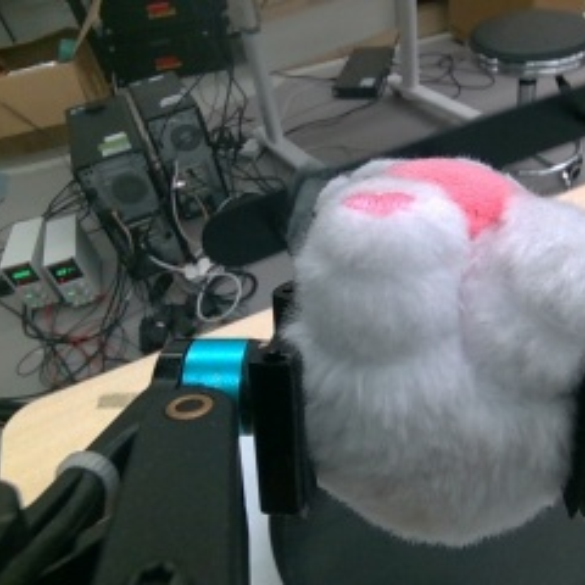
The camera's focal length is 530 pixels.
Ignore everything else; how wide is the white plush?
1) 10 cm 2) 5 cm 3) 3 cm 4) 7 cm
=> 2)
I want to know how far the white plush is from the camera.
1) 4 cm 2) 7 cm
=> 2)
